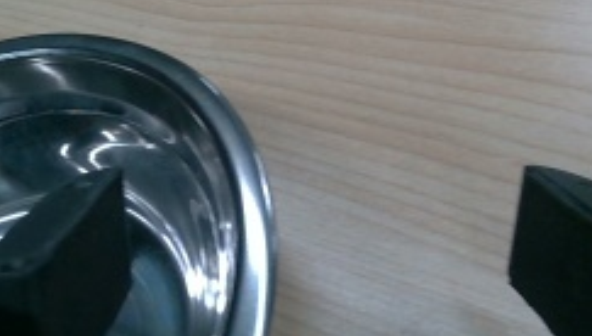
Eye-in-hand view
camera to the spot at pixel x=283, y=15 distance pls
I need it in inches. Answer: 7.7
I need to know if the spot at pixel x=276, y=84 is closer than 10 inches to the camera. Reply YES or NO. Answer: YES
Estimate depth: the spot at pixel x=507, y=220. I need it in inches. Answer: 5.4
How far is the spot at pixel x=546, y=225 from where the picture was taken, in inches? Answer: 3.4
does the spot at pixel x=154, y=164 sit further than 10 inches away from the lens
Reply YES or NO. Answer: NO
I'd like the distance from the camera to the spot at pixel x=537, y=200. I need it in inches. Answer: 3.5
